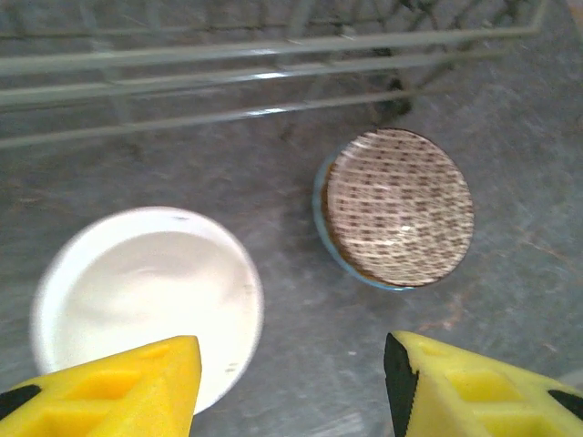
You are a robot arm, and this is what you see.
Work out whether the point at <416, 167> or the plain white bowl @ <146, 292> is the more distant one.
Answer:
point at <416, 167>
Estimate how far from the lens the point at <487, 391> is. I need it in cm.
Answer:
7.0
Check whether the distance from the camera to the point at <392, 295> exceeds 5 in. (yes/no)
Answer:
Yes.
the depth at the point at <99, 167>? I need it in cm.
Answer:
27.7
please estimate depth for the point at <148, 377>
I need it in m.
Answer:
0.069
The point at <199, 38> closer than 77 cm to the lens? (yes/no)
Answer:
Yes.
